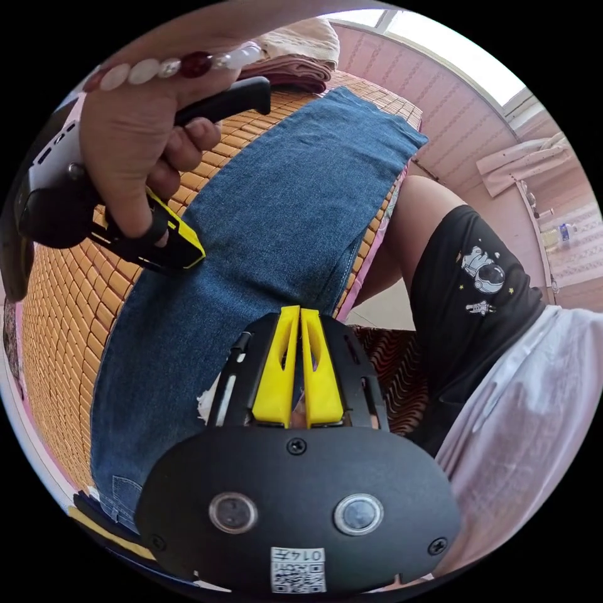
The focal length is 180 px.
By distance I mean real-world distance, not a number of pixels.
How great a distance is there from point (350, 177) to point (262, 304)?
0.216 meters

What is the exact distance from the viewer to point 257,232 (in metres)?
0.176

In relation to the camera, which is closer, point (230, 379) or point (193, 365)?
point (230, 379)

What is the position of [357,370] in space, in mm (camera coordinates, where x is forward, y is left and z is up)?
(77, -25, -30)

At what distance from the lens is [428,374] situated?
218 millimetres

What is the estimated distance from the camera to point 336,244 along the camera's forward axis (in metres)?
0.190

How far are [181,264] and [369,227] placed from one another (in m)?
0.231

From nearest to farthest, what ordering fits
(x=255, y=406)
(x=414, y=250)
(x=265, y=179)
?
(x=255, y=406), (x=265, y=179), (x=414, y=250)

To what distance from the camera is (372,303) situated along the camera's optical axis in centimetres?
86.5

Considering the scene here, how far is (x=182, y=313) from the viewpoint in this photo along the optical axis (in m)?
0.154

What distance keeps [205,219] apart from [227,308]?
0.357ft

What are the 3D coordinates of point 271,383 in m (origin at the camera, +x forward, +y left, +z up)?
(0.071, 0.014, -0.033)

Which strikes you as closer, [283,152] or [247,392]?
[247,392]

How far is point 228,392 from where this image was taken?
65 millimetres

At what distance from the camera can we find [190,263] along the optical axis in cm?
15.3

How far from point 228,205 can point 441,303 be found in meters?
0.301

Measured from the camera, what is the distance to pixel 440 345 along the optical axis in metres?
0.198

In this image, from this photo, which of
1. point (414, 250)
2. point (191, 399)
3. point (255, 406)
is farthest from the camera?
point (414, 250)

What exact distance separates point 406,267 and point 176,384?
375 mm

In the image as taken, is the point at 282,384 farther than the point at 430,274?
No

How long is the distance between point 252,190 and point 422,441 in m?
0.385

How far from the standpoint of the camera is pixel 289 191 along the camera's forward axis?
0.617ft

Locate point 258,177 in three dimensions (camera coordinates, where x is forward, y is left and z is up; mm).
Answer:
(185, 58, 164)
